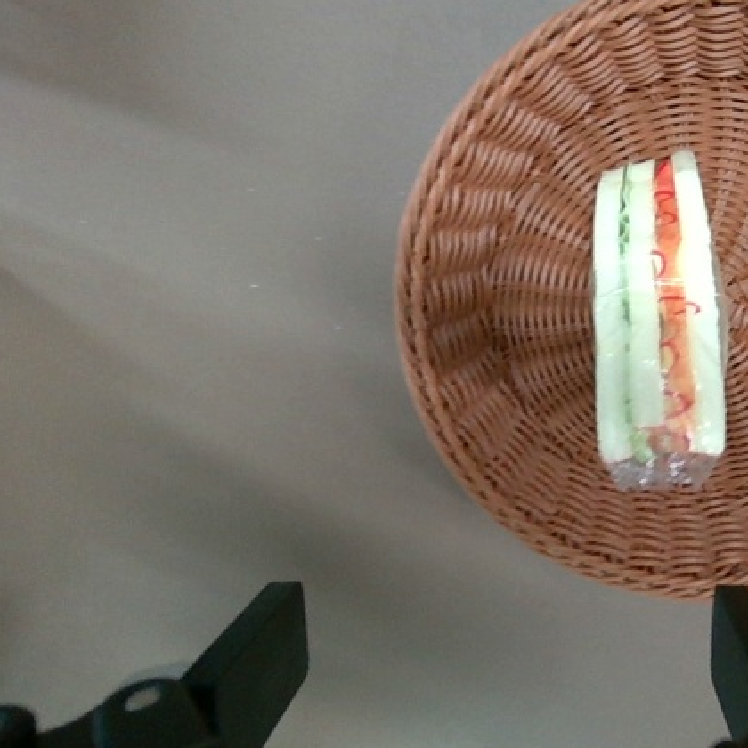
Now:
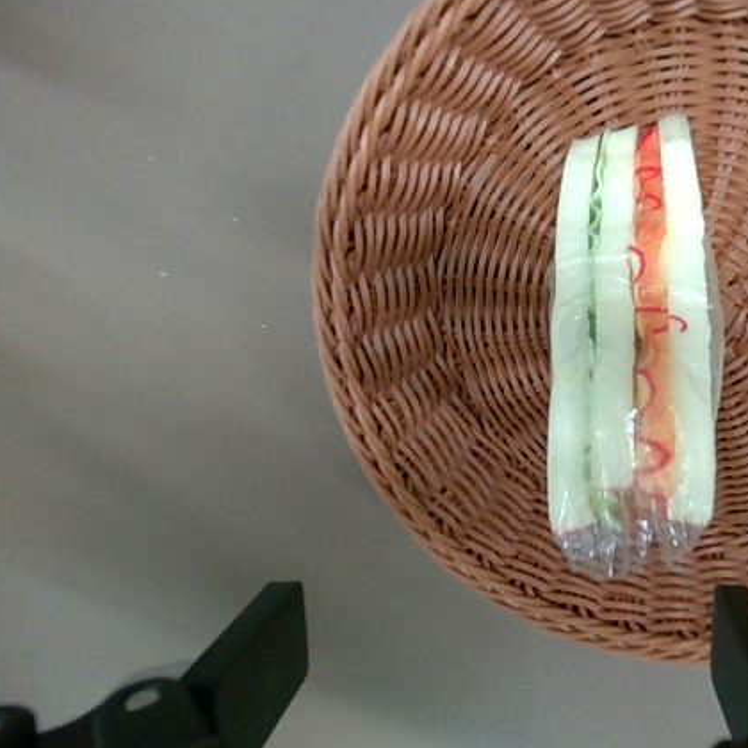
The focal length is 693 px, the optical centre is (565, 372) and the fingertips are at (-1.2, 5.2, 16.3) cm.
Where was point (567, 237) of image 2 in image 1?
[602, 245]
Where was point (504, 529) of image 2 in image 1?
[546, 492]
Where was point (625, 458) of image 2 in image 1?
[657, 405]
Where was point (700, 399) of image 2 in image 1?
[712, 362]
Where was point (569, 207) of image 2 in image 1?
[603, 222]
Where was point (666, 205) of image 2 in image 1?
[680, 219]
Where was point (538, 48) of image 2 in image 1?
[575, 100]
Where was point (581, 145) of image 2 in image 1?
[609, 175]
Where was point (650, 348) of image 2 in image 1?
[672, 326]
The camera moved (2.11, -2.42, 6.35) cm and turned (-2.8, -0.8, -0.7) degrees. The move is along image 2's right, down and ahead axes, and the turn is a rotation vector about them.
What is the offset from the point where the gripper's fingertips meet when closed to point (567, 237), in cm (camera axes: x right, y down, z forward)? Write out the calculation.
Same point in image 1: (602, 245)
Lens distortion: small
Corrected for the turn = (602, 245) rotated by (2.8, 0.8, 0.7) degrees = (614, 210)
Disparity in x = 614 − 567 = 47 px
Pixels from centre = 614 − 565 = 49 px
Depth = (focal length × move right − pixels from centre × move ahead) / disparity = (693 × 2.11 − 49 × 6.35) / 47 = (1462.23 − 311.15) / 47 = 1151.08 / 47 = 24.5 cm
Right of the camera = (x − centre x) × depth / focal length = (567 − 565) × 24.5 / 693 = 0.1 cm
Down from the camera = (y − centre y) × depth / focal length = (237 − 372) × 24.5 / 693 = -4.8 cm
From the fingertips = (right, down, depth) − fingertips = (0.1, -4.8, 24.5) − (-1.2, 5.2, 16.3) = (1.3, -10.0, 8.2) cm
Between the fingers? no
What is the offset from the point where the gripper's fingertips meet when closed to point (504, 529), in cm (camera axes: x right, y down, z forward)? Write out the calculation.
Same point in image 1: (546, 492)
Lens distortion: small
Corrected for the turn = (546, 492) rotated by (2.8, 0.8, 0.7) degrees = (555, 457)
Disparity in y = 457 − 529 = -72 px
Pixels from centre = 457 − 372 = 85 px
Depth = (focal length × move down − pixels from centre × move ahead) / disparity = (693 × (-2.42) − 85 × 6.35) / (-72) = (-1677.06 − 539.75) / (-72) = -2216.81 / (-72) = 30.8 cm
Right of the camera = (x − centre x) × depth / focal length = (504 − 565) × 30.8 / 693 = -2.7 cm
Down from the camera = (y − centre y) × depth / focal length = (529 − 372) × 30.8 / 693 = 7.0 cm
From the fingertips = (right, down, depth) − fingertips = (-2.7, 7.0, 30.8) − (-1.2, 5.2, 16.3) = (-1.5, 1.8, 14.5) cm
Between the fingers? no
